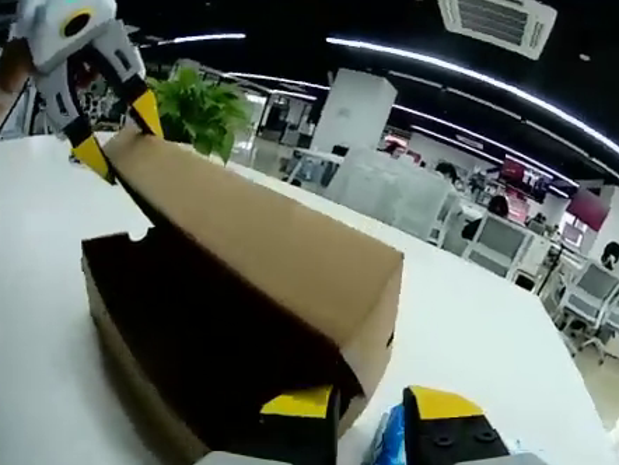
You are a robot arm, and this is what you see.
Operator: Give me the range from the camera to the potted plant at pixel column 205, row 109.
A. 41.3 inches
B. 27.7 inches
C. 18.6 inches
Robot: B.
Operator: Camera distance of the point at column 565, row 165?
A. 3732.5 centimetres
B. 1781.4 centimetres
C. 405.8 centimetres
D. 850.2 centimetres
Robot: C.
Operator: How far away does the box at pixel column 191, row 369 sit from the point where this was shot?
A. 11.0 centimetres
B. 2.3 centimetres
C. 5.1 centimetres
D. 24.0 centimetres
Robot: D.
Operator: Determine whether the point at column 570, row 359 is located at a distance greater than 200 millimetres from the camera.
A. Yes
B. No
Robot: A.
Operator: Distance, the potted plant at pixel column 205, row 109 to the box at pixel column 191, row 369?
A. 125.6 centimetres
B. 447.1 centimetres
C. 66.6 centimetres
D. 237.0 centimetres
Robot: C.
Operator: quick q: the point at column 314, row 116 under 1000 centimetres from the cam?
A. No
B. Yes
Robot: B.
